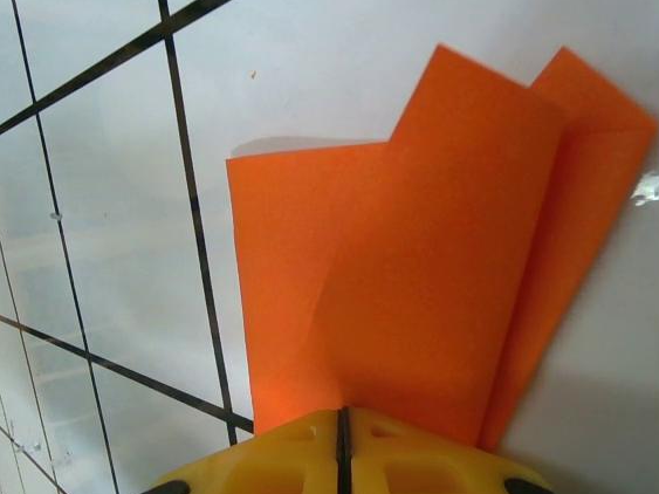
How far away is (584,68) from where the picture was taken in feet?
0.180

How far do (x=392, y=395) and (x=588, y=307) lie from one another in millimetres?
38

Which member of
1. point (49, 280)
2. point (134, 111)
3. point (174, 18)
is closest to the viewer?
point (174, 18)

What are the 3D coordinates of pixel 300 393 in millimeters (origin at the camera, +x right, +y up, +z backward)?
(-6, -32, -100)

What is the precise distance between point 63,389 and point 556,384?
23.3 centimetres

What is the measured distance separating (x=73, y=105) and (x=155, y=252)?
0.204 feet

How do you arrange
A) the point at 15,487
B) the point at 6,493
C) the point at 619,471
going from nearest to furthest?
the point at 619,471 → the point at 15,487 → the point at 6,493

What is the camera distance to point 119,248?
0.496ft

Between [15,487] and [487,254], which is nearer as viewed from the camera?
[487,254]

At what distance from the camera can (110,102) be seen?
0.449 feet

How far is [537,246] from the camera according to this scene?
64 mm

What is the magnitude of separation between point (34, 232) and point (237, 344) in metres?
0.146

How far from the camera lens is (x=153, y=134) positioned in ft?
0.407

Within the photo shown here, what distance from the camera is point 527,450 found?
0.069 meters

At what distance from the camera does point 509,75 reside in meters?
0.061

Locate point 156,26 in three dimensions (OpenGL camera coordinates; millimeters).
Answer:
(-42, 54, -114)

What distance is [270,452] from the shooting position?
0.231 feet

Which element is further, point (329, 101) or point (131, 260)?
point (131, 260)

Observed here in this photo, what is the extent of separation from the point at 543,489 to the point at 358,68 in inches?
2.68

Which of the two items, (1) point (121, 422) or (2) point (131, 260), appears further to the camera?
(1) point (121, 422)

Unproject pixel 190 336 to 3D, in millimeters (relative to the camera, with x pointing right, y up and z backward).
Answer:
(-39, -25, -131)

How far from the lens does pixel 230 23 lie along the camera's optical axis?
0.096m

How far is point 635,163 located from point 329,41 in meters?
0.051
